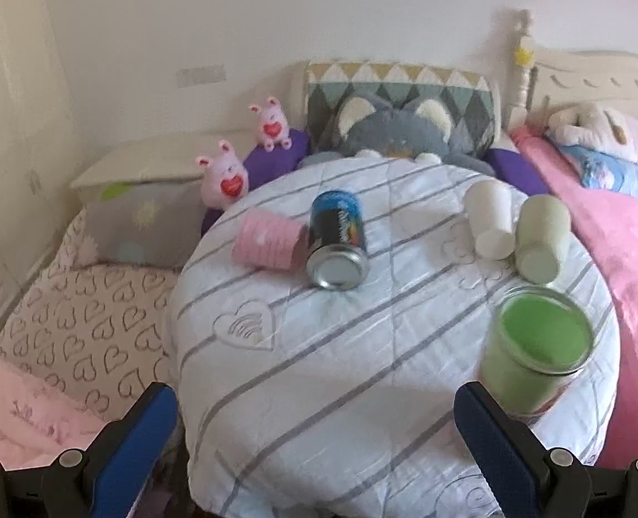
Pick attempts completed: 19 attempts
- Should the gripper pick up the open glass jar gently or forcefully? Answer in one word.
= Gently
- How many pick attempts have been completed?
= 19 pick attempts have been completed.
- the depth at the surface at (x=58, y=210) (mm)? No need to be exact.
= 1545
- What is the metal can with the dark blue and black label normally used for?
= Holding a drink
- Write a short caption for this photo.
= A robot gripper faces a few household items on a quilted surface in a bedroom with plush toys.
